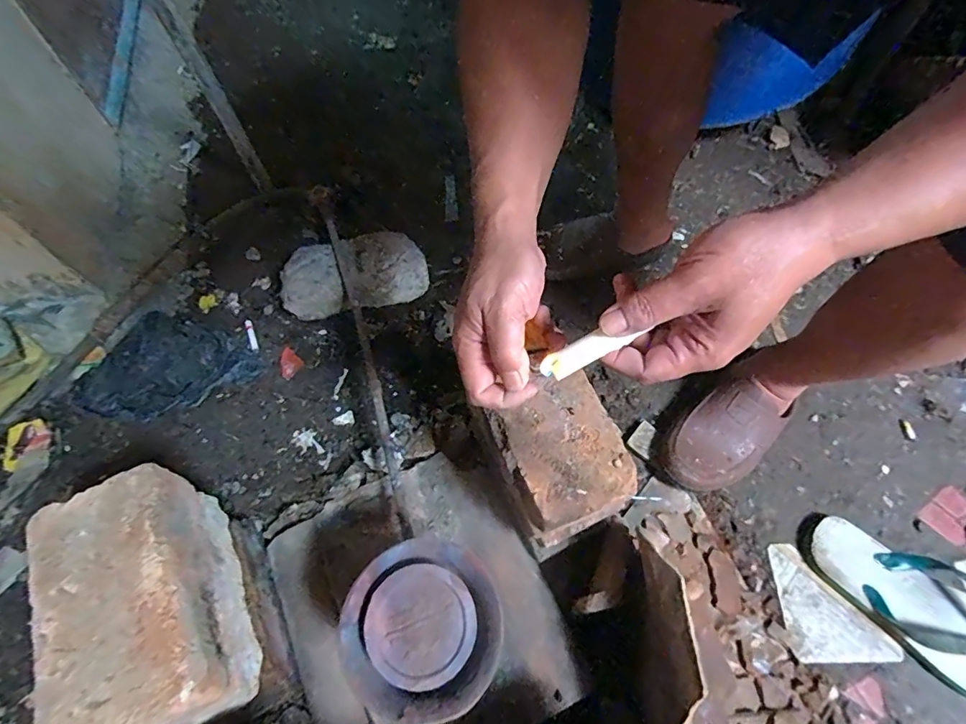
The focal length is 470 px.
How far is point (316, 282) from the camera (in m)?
0.710
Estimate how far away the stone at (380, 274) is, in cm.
75.4
